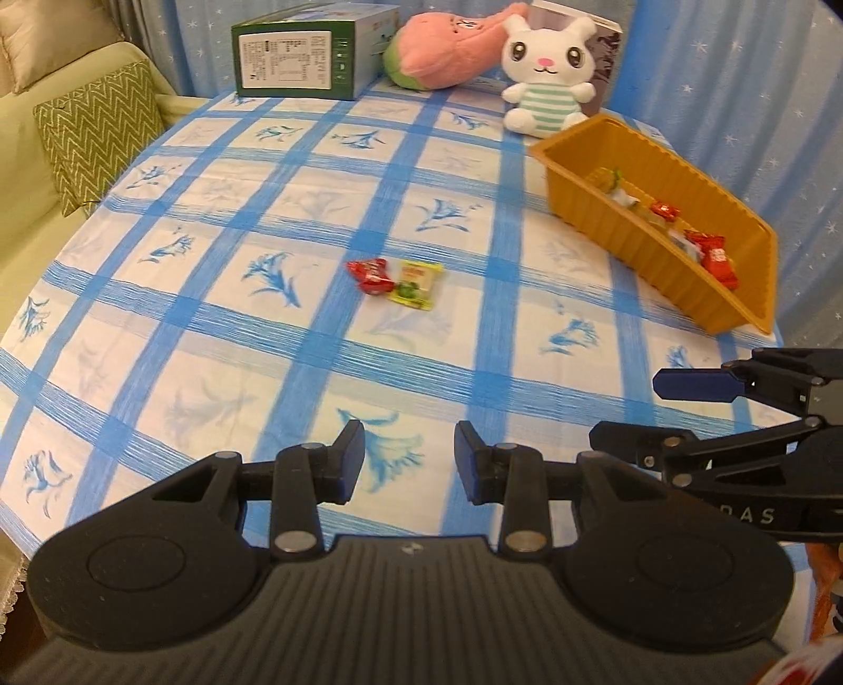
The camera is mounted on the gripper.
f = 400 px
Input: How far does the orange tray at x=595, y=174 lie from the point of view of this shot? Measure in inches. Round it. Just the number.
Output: 17
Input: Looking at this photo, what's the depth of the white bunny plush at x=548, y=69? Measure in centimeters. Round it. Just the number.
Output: 39
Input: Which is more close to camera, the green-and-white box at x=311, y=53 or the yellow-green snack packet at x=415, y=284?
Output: yellow-green snack packet
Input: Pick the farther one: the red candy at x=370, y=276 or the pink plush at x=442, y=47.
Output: pink plush
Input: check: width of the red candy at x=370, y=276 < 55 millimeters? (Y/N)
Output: Y
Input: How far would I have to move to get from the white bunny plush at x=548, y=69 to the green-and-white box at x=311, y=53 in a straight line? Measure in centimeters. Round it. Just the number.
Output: 32
